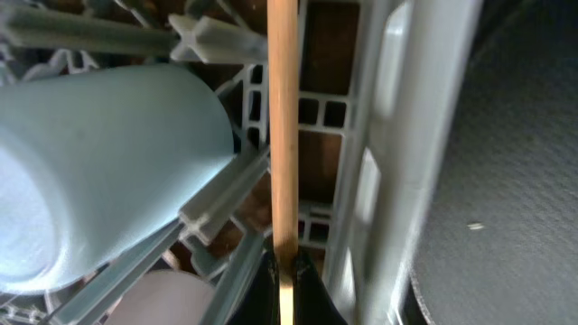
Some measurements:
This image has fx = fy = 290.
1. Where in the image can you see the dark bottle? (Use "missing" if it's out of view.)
missing
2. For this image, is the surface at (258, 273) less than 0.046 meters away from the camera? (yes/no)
no
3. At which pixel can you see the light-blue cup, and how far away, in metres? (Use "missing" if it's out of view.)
(99, 171), 0.088 meters
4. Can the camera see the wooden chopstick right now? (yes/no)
yes
